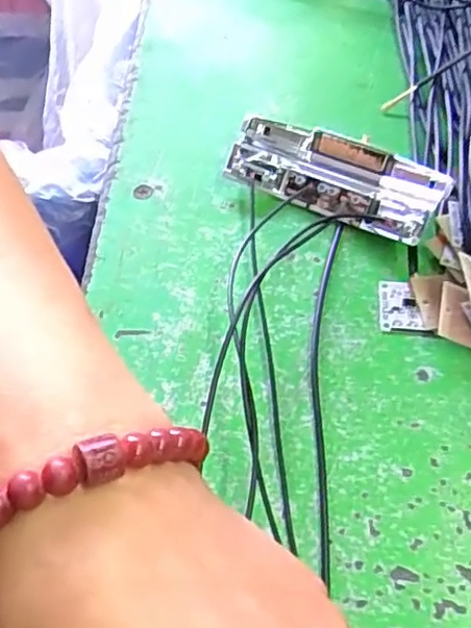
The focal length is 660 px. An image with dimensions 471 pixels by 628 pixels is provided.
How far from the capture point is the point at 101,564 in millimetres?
136

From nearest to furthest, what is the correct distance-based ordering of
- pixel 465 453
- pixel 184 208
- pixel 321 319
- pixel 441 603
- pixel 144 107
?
1. pixel 441 603
2. pixel 465 453
3. pixel 321 319
4. pixel 184 208
5. pixel 144 107

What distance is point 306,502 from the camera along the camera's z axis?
0.776 feet

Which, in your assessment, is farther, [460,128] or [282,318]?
[460,128]

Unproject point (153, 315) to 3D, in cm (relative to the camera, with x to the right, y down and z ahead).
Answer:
(-3.5, 0.0, 27.7)

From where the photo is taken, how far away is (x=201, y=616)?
13.8 cm

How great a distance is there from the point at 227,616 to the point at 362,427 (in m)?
0.122

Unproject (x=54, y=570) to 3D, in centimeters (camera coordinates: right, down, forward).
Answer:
(-3.7, 5.3, 13.5)

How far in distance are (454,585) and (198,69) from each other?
0.944 ft

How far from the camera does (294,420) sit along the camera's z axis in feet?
0.826

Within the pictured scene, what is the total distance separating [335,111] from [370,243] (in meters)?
0.094

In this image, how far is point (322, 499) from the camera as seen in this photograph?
238 mm

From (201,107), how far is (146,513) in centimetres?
25.9

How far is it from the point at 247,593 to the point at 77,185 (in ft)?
0.833

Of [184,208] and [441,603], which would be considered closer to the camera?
[441,603]

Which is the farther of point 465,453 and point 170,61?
point 170,61

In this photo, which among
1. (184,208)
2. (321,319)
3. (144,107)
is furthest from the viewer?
(144,107)

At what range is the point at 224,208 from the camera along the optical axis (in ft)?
1.019

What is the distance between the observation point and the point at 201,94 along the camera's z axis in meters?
0.358

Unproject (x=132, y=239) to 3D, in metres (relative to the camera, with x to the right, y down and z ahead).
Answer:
(-0.047, -0.035, 0.300)

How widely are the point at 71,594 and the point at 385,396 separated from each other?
0.515ft

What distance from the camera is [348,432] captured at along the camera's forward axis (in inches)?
9.82

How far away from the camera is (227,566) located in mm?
149
